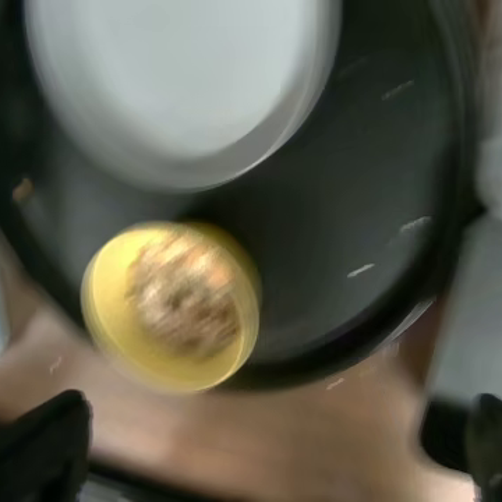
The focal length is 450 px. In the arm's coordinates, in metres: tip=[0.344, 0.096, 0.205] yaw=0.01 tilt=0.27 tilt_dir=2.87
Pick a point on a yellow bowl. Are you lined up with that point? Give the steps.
Yellow bowl: at (169, 307)
Spot straight below the gripper: (365, 193)
Gap right in the image ≈ -0.134 m
Gap up in the image ≈ -0.089 m
Image right, in the arm's axes = (cos(yaw), sin(yaw)) = (cos(0.01), sin(0.01)) = (1.000, 0.010)
Image up, in the arm's axes = (-sin(yaw), cos(yaw)) = (-0.010, 1.000)
Move = gap right × image right + gap up × image up = -0.134 × (1.000, 0.010) + (-0.089) × (-0.010, 1.000) = (-0.133, -0.090) m
Target = tip + move = (0.344, 0.096) + (-0.133, -0.090) = (0.211, 0.006) m
Distance to move = √((-0.133)² + (-0.090)²) = 0.161 m
Lined up (within 0.02 m)? 0.161 ≥ 0.02, so no
